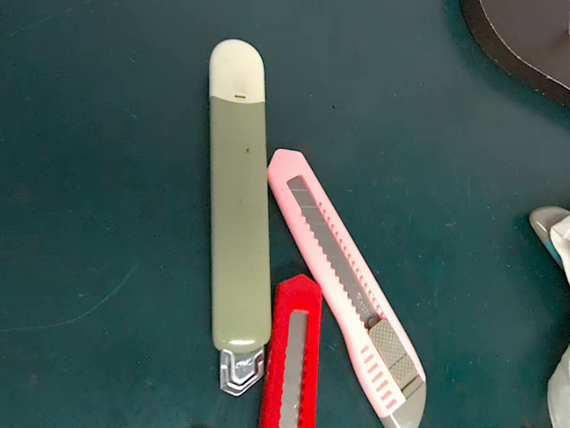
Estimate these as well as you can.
- Camera distance of the pink knife at (343, 274) (inches)? Leave out the unit.
= 9.1
- Along the viewing direction, how far away is the olive knife at (239, 219) (inches)? Leave out the unit.
= 8.7
- What is the direct line distance between the pink knife at (343, 274) and point (184, 205) (inches)? Leave out the unit.
= 3.4
- What's the depth to the red snap-off knife at (288, 417) (inches)? Leave out the unit.
= 8.3
- which one is more distant point (514, 223) or point (118, 85)
= point (514, 223)
- How far does point (126, 272) lie from the point of view of this shot (inches)? Leave out the unit.
= 8.5
- What's the depth of point (304, 68) in this frame (inches)? Leave out the unit.
= 10.3
- Along the viewing direction, how far away is point (184, 205) (inches)? Leave out the unit.
= 9.0
